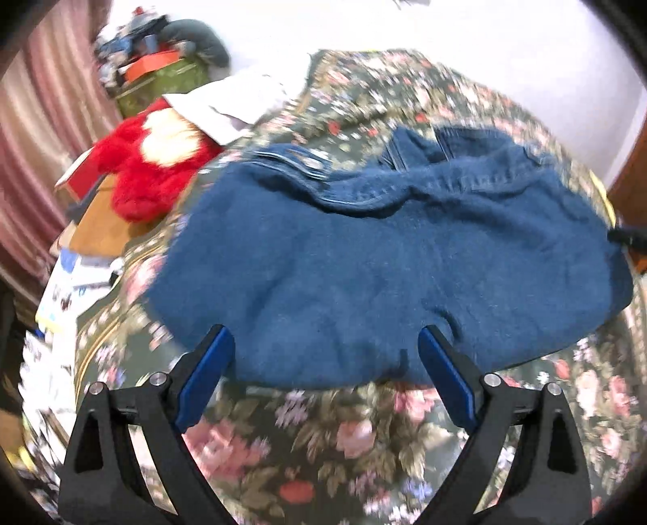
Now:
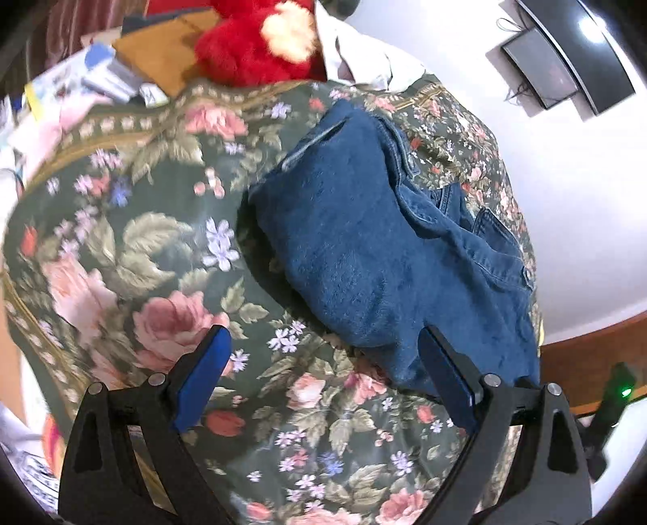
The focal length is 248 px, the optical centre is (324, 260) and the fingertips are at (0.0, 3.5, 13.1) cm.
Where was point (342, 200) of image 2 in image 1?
[248, 272]
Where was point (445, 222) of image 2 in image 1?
[406, 178]
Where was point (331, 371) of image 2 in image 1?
[369, 408]
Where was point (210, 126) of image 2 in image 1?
[141, 287]
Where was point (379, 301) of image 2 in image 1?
[341, 341]
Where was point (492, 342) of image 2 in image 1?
[544, 257]
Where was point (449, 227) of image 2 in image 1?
[411, 182]
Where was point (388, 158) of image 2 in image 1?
[285, 183]
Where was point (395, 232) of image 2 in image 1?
[340, 245]
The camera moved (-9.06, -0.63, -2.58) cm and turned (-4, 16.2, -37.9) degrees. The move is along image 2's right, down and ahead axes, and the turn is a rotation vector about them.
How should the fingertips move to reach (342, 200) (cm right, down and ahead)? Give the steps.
Same point in image 1: (248, 272)
Lens distortion: small
Corrected for the turn = (248, 272) rotated by (4, -16.2, 37.9) degrees = (183, 175)
Shift in x = 183 − 342 = -159 px
Pixels from centre = 183 − 324 = -141 px
Depth = (focal length × move right − pixels from centre × move ahead) ÷ shift = (248 × (-9.06) − (-141) × (-2.58)) ÷ (-159) = (-2246.88 − 363.78) ÷ (-159) = -2610.66 ÷ (-159) = 16.4 cm
Right of the camera = (x − centre x) × depth ÷ focal length = (342 − 324) × 16.4 ÷ 248 = 1.2 cm
Down from the camera = (y − centre y) × depth ÷ focal length = (200 − 260) × 16.4 ÷ 248 = -4.0 cm
Offset = (right, down, depth) − fingertips = (1.2, -4.0, 16.4) − (0.0, 3.5, 13.1) = (1.2, -7.5, 3.3) cm
Would closing now pinch that exact spot? no
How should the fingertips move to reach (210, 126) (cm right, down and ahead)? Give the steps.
Same point in image 1: (141, 287)
Lens distortion: too large to triangulate
Depth by eye ≈ 14.3 cm
Right of the camera ≈ -8.1 cm
Down from the camera ≈ -9.5 cm
Offset = (right, down, depth) − fingertips = (-8.1, -9.5, 14.3) − (0.0, 3.5, 13.1) = (-8.1, -13.0, 1.2) cm
Would closing now pinch that exact spot? no
